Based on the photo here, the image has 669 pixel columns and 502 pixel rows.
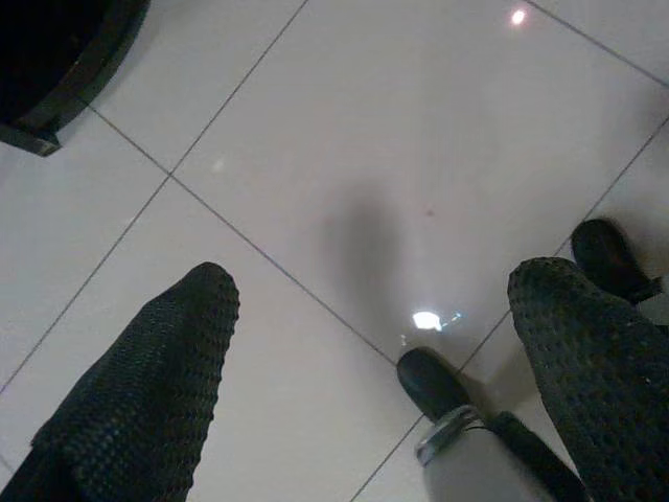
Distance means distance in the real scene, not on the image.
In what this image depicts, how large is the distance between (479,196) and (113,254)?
599 mm

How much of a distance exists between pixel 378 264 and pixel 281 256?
0.15 metres

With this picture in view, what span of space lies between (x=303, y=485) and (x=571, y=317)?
2.142 feet

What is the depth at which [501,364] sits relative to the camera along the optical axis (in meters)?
0.60

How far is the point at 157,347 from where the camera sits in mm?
65

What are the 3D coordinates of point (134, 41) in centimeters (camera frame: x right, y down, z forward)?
(-35.7, -37.2, 74.6)

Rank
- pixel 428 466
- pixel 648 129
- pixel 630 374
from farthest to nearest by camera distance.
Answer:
pixel 648 129 → pixel 428 466 → pixel 630 374

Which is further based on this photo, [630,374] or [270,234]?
[270,234]

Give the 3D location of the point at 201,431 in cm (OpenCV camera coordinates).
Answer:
(-2.4, 3.2, 7.5)

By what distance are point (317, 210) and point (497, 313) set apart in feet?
1.00

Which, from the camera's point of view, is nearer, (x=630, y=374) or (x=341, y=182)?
(x=630, y=374)

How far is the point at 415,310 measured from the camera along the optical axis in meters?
0.62

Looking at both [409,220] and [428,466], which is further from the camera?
[409,220]

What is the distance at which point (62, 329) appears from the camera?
2.373 feet

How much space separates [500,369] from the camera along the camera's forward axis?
0.60 meters

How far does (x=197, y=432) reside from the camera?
0.07m

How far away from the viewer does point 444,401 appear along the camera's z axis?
0.59 metres

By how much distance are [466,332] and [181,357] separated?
1.938 feet

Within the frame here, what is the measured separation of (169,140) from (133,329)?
2.344ft

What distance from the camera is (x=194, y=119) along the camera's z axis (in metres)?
0.71

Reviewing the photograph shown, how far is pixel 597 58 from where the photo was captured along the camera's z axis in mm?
615

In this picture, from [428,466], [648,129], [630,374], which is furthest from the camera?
[648,129]

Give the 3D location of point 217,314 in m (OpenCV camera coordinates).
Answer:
(-0.024, 0.013, 0.085)
